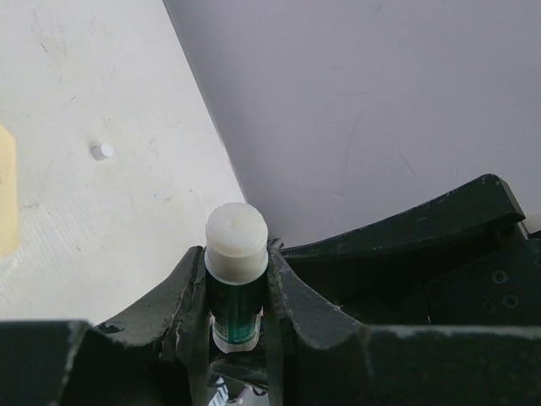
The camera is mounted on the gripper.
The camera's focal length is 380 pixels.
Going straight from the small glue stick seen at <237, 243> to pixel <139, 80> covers 22 inches.
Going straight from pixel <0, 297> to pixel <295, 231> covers 22 inches.
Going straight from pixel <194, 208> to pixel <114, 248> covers 7 inches.
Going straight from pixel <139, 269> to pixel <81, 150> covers 7 inches.
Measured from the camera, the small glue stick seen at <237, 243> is 4 inches away.
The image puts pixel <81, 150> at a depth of 19 inches.
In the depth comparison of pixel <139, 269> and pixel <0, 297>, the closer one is pixel <0, 297>.
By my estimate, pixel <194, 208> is 25 inches from the camera.
